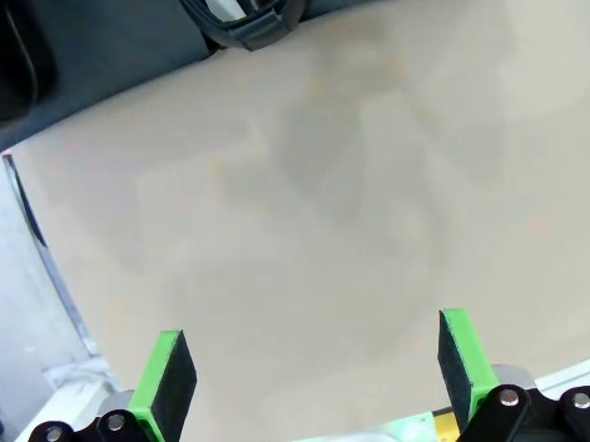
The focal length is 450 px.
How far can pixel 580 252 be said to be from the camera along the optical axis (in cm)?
36.4

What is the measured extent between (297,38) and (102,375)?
5.438 feet

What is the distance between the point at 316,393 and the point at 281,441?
0.084 meters

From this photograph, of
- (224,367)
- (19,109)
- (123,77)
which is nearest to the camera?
(19,109)

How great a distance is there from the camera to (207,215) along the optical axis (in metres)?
0.392

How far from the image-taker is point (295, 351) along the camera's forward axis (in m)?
0.425

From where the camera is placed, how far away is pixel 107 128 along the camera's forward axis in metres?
0.376

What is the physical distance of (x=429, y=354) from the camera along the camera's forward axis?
41.1 centimetres

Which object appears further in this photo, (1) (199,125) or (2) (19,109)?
(1) (199,125)

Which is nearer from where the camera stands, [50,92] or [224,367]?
[50,92]

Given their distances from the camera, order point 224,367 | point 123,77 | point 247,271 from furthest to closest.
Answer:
point 224,367 > point 247,271 > point 123,77

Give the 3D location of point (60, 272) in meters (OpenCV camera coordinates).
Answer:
(-0.244, 0.055, 0.430)

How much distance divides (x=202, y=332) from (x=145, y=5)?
0.298 m

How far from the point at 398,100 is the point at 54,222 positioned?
1.128 feet

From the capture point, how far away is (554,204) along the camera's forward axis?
35.4 centimetres

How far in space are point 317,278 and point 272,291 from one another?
1.69 inches

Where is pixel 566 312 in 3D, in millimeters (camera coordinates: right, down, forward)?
(264, 92, 383)

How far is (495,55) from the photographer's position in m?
0.322

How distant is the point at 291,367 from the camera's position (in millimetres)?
431

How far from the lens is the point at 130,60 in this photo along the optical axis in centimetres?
29.5

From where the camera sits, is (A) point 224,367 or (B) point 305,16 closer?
(B) point 305,16

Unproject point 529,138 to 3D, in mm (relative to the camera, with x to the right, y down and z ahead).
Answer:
(194, -68, 339)

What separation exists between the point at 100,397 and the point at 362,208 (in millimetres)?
1553
